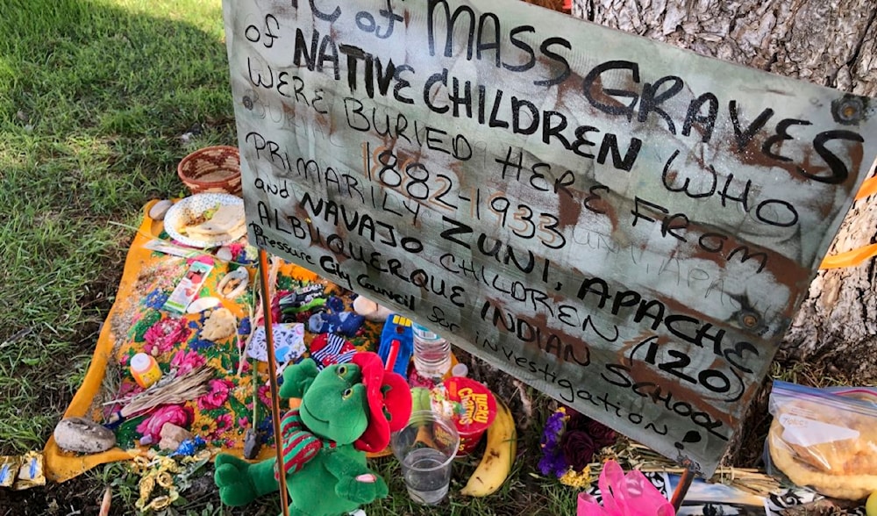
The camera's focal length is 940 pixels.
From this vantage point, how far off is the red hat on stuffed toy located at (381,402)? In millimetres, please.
Roughly 1431 mm.
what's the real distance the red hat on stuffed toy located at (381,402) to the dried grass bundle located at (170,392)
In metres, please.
Roughly 0.459 m.
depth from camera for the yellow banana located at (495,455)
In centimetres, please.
Roughly 158.3 cm.
